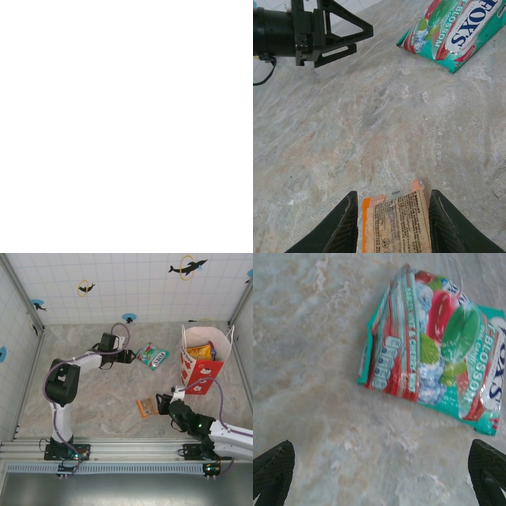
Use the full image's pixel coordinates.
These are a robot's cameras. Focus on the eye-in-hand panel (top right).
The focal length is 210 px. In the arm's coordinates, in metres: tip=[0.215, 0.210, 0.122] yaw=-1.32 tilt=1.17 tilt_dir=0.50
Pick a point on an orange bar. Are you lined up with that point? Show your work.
Orange bar: at (397, 221)
Going straight down, the gripper lands at: (460, 238)
Error right in the picture ≈ -0.053 m
Error up in the picture ≈ 0.017 m
Picture right, in the arm's axes = (cos(yaw), sin(yaw)) = (cos(-1.32), sin(-1.32)) = (0.248, -0.969)
Picture up, in the arm's axes = (-sin(yaw), cos(yaw)) = (0.969, 0.248)
Move = error right × picture right + error up × picture up = -0.053 × (0.248, -0.969) + 0.017 × (0.969, 0.248) = (0.003, 0.056) m
Target = tip + move = (0.215, 0.210) + (0.003, 0.056) = (0.218, 0.266) m
Length of the move = √(0.003² + 0.056²) = 0.056 m
Lined up (within 0.02 m)? 0.056 ≥ 0.02, so no
